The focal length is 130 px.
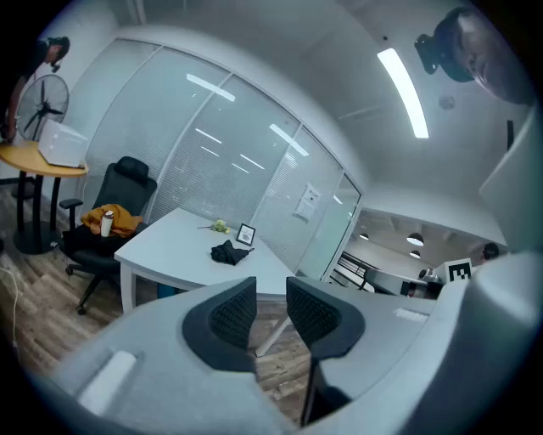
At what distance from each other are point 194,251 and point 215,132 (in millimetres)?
1216

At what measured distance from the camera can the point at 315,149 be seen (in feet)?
5.688

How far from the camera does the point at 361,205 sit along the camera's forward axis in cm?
264.0

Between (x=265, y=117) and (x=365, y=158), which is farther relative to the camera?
(x=365, y=158)

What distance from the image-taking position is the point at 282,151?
1525 millimetres

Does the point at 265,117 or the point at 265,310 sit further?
the point at 265,310

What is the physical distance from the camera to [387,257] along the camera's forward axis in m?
3.503

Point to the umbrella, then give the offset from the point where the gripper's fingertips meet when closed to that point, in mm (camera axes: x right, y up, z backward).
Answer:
(230,252), offset (-229, -147, -560)

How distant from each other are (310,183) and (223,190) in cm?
123.6

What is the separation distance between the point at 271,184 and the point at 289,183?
278 mm

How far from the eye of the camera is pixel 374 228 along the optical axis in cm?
400.4

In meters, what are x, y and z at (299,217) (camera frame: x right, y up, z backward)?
(0.435, -0.025, -1.885)

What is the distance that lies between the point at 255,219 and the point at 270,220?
0.658ft

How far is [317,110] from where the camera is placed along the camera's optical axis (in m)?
1.589

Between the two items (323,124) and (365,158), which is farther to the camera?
(365,158)

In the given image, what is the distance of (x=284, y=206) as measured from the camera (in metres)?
1.724

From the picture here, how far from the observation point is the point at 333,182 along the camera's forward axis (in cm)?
203.8

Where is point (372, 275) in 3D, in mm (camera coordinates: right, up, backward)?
(173, -101, -174)
